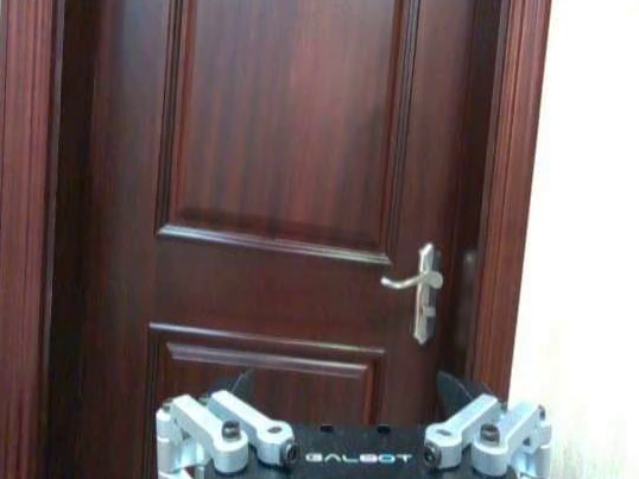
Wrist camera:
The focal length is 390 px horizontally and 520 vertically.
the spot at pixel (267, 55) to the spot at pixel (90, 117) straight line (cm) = 31.3
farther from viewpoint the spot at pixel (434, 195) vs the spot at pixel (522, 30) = spot at pixel (434, 195)
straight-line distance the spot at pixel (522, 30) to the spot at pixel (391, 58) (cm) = 22.2
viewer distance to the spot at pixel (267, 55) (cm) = 71.4
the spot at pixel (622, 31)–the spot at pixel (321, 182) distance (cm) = 56.5
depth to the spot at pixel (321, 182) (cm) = 72.7
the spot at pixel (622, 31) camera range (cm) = 67.4
